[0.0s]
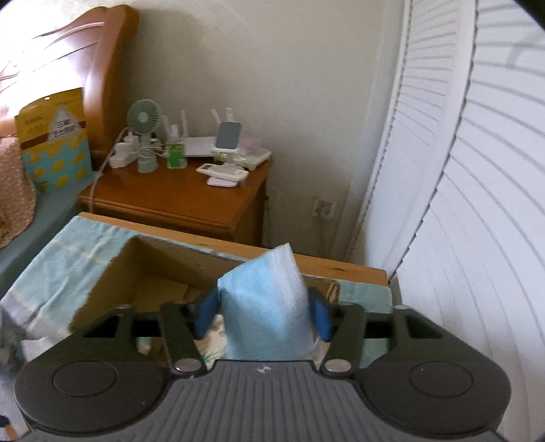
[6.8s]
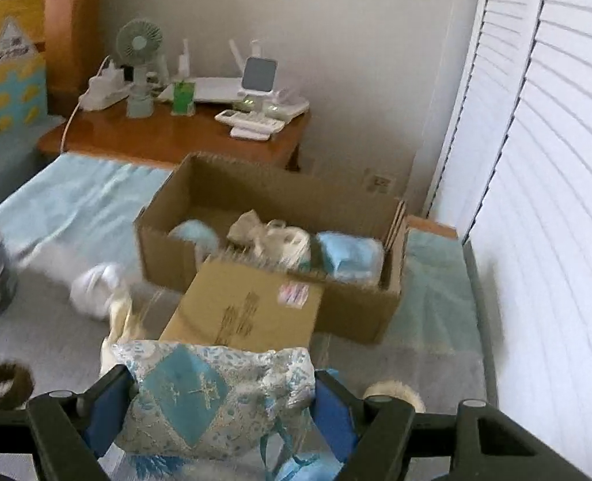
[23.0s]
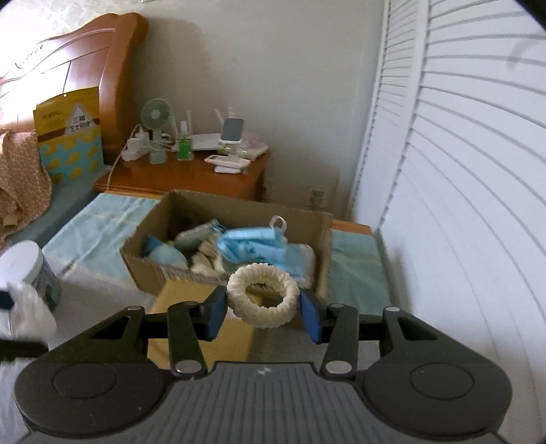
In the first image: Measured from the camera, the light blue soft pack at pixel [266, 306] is 5 in away.
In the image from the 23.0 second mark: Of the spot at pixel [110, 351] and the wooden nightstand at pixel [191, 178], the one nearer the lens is the spot at pixel [110, 351].
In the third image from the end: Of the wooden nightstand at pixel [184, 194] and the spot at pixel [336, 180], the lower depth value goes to the wooden nightstand at pixel [184, 194].
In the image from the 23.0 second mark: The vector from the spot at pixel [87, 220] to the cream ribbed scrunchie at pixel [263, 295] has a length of 15 in.
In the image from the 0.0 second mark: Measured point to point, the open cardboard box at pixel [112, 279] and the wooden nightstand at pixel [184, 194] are 15 in apart.
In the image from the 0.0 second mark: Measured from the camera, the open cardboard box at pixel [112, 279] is 9 in away.
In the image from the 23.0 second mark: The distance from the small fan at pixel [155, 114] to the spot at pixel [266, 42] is 17 in.
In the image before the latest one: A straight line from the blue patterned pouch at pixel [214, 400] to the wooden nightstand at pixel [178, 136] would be 28 in long.
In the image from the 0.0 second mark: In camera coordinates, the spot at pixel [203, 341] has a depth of 9 in.
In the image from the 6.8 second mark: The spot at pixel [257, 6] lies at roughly 35 in from the camera.
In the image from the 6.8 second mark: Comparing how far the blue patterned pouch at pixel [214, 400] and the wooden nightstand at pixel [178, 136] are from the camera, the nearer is the blue patterned pouch.
